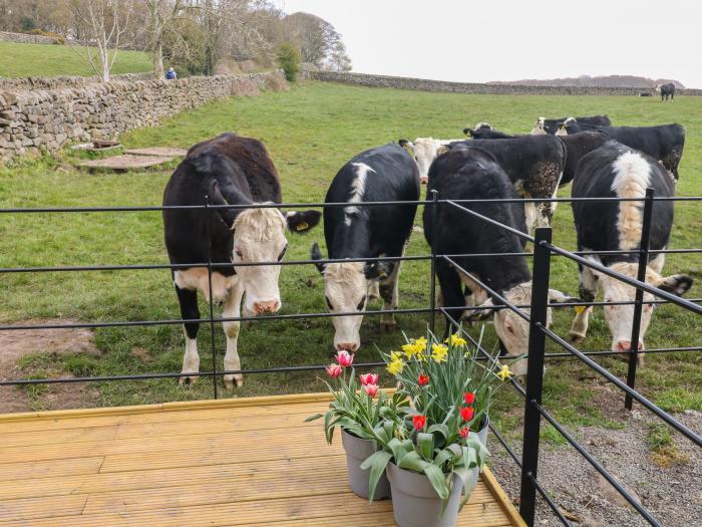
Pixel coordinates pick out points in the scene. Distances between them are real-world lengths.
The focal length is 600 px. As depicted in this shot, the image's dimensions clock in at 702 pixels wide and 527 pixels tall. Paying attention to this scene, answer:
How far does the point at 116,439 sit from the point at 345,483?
1217mm

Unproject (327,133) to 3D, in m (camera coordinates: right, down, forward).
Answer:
(-0.77, -4.23, 19.34)

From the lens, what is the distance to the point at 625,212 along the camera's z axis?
5285 millimetres

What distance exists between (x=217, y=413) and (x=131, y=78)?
93.8 feet

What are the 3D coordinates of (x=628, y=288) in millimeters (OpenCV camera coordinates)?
(2253, 204, 4840)

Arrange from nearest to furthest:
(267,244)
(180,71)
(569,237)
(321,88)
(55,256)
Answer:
1. (267,244)
2. (55,256)
3. (569,237)
4. (180,71)
5. (321,88)

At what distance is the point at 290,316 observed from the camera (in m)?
3.55

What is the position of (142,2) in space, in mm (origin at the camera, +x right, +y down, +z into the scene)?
(-10181, -12757, 29141)

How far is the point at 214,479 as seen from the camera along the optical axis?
2662 mm

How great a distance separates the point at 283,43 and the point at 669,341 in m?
35.6

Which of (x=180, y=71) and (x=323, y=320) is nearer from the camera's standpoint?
(x=323, y=320)

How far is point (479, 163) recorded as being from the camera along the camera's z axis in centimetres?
609

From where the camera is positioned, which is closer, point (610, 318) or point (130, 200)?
point (610, 318)

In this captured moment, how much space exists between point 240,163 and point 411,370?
374 cm

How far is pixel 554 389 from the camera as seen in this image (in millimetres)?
4793

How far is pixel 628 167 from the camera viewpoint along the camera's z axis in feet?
19.4

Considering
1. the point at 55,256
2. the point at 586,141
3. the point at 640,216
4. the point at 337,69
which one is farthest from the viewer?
the point at 337,69

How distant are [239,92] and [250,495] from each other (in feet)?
88.4

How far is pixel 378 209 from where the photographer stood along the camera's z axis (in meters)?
5.55

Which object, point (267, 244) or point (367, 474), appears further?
point (267, 244)

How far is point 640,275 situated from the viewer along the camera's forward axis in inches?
167

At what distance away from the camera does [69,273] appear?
7465 mm

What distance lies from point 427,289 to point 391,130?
1392cm
